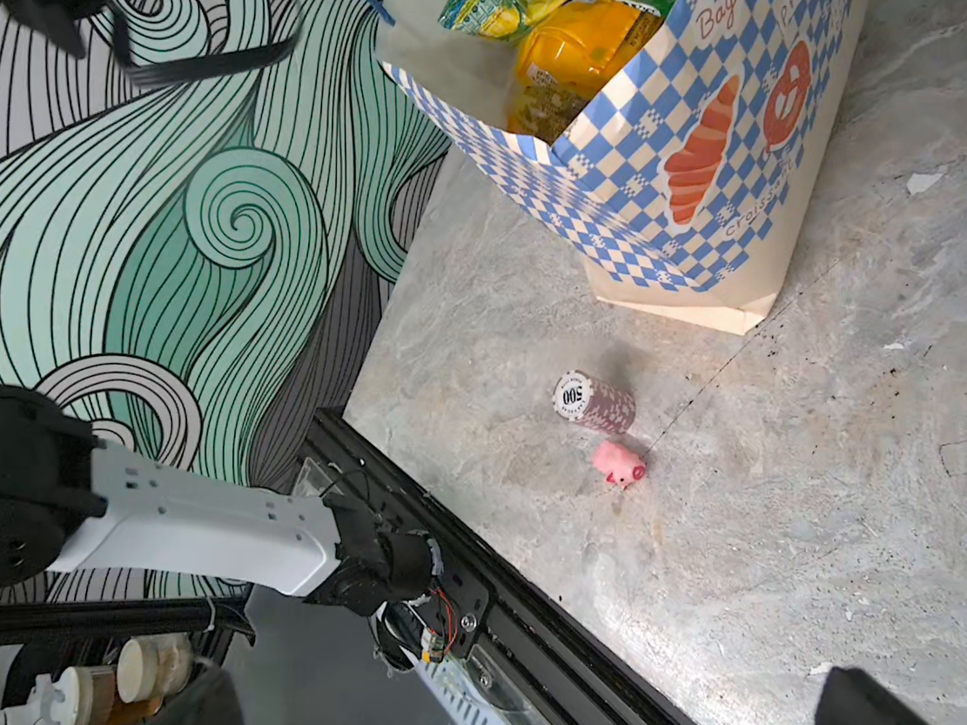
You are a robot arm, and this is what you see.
- Relative to the gripper, how far over to the left or right is the pink pig at (x=617, y=459) (cm)?
- 7.9 centimetres right
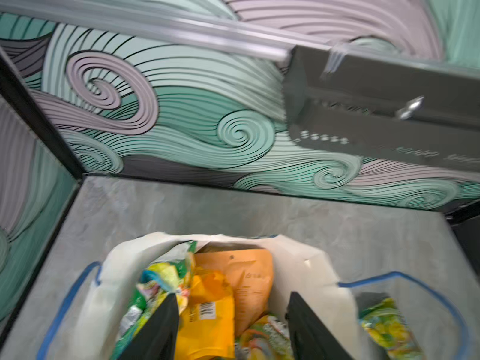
- Relative to the gripper, how far over to the left or right is the yellow snack bag at (x=205, y=335) (cm)?
- 3.3 centimetres left
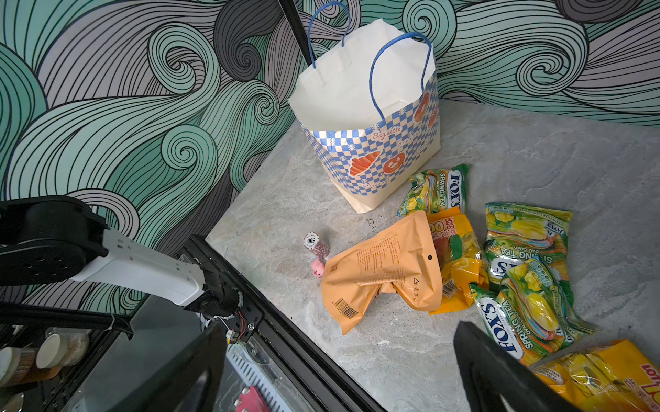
- Relative to the gripper, how far over to the left or right is the tan-orange pouch at (x=395, y=259) (cm)?
- 10.9 centimetres right
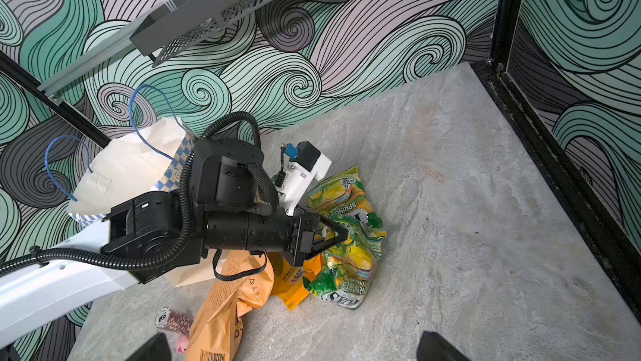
- Relative to the gripper, how far over to the left or right is the orange bag at (x=242, y=295) (cm)?
- 8.0 centimetres left
